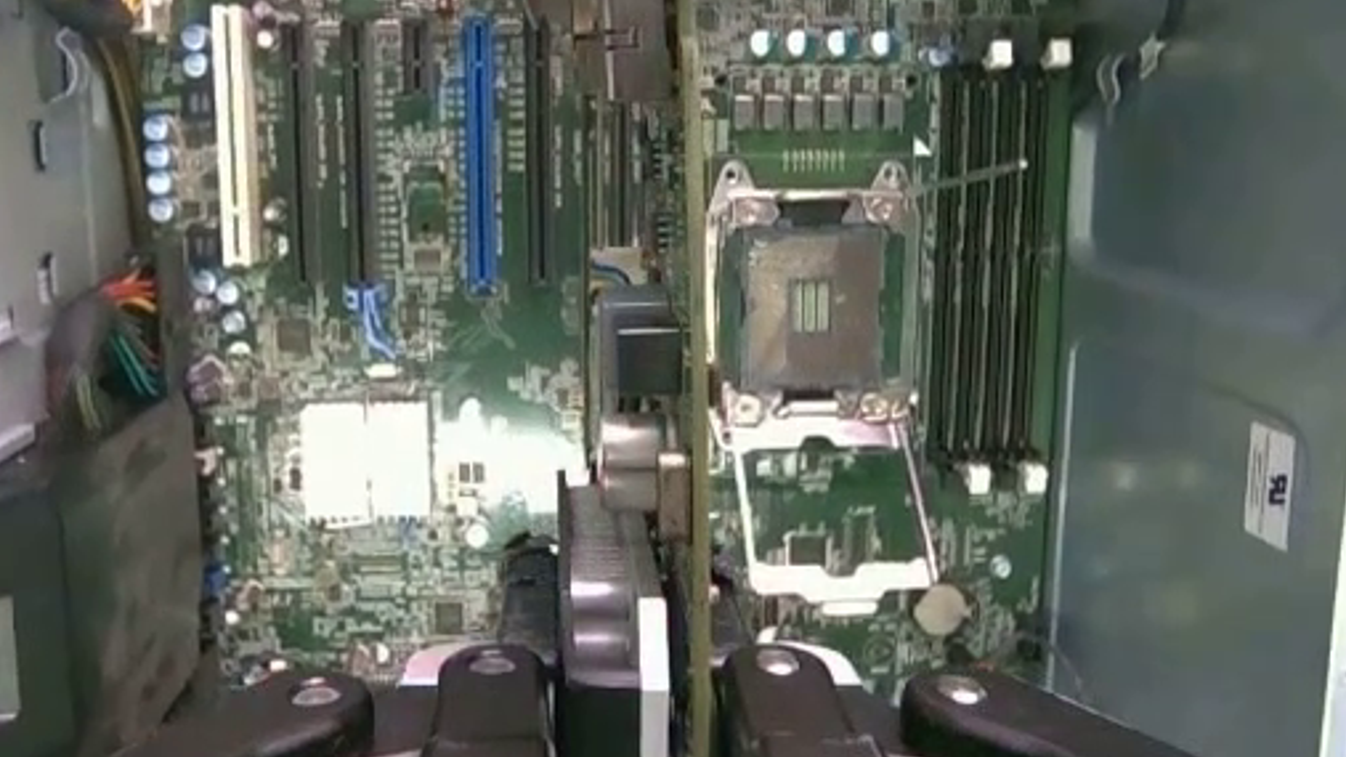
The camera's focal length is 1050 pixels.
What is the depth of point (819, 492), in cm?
38.0
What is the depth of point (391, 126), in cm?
35.9
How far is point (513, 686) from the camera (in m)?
0.10
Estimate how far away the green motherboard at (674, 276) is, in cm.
36.9
